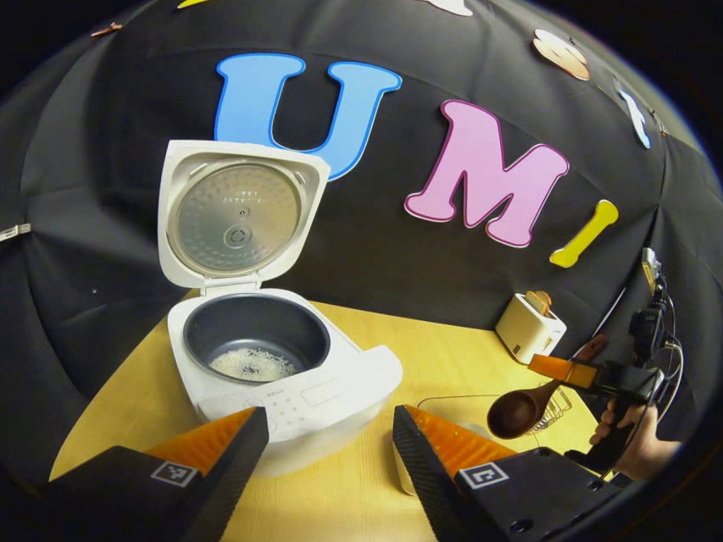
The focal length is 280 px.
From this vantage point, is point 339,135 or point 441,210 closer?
point 339,135

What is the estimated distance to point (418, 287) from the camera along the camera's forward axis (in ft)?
2.226

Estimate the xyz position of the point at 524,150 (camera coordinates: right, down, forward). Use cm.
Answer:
(35.6, -30.1, 45.6)

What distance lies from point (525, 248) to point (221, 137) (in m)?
0.744

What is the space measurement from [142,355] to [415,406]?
539 millimetres

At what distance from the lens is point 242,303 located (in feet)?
1.333

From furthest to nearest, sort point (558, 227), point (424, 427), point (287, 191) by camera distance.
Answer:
point (558, 227), point (287, 191), point (424, 427)

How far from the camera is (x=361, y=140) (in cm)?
44.6

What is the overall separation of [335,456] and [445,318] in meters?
0.552

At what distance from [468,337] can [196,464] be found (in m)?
0.805

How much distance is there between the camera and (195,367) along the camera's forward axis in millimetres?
241

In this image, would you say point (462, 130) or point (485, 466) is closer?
point (485, 466)

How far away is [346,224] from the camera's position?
558 millimetres

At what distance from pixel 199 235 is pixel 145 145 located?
0.333 metres

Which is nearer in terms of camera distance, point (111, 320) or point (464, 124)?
point (464, 124)

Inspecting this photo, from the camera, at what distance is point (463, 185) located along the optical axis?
0.509m

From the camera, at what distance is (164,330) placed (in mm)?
447

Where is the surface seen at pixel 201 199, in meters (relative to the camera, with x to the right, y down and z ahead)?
(-0.204, -0.111, 0.298)

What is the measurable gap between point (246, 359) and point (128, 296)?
18.29 inches

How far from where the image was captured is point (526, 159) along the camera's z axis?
18.42 inches

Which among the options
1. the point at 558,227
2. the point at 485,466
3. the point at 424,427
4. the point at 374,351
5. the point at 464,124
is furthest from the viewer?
the point at 558,227

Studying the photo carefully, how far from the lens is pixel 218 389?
0.226 m

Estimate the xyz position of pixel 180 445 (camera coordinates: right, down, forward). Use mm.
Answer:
(-76, 85, 74)
